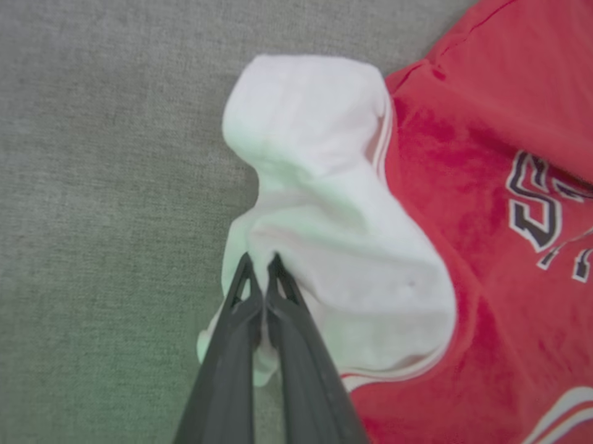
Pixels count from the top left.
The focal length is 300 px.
extra depth of the surface at (519, 278) over the surface at (100, 58): 0.044 m
estimated 3D distance, the surface at (100, 58) to the surface at (566, 348): 0.258 m
the surface at (139, 134) camera range: 0.112 m
camera-to-surface at (501, 349) distance: 0.148 m
less depth (the surface at (566, 348) vs the surface at (149, 212)): the surface at (149, 212)
viewer distance to the surface at (194, 153): 0.118 m
